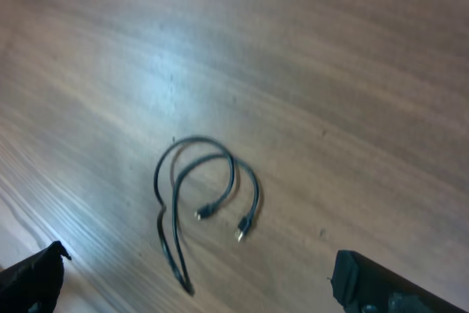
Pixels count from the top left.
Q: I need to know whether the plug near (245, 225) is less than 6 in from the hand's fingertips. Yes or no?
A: No
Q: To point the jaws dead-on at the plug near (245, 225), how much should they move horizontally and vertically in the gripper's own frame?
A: 2.2 in right and 6.7 in down
